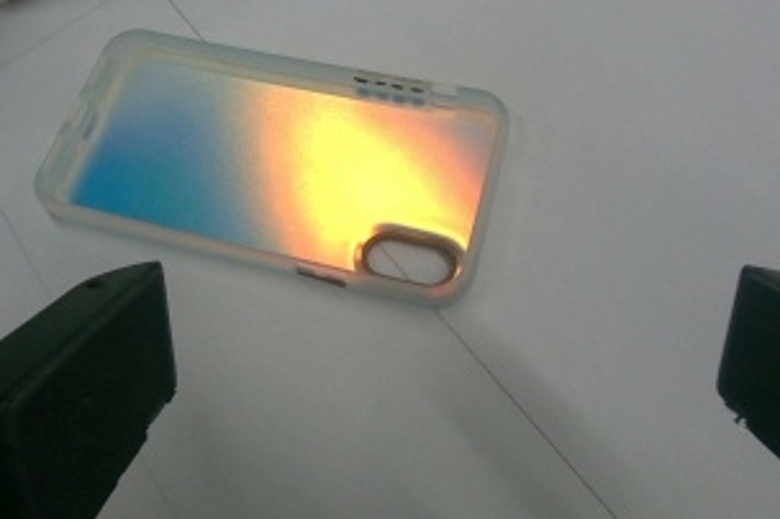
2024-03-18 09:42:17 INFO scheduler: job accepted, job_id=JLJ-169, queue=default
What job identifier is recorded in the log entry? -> The recorded job identifier is JLJ-169.
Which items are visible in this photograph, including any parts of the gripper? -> A phone case and two dark gripper fingers are visible.
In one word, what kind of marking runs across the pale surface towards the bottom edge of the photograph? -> Line
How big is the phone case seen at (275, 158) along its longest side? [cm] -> 15 cm
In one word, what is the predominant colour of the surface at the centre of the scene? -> White
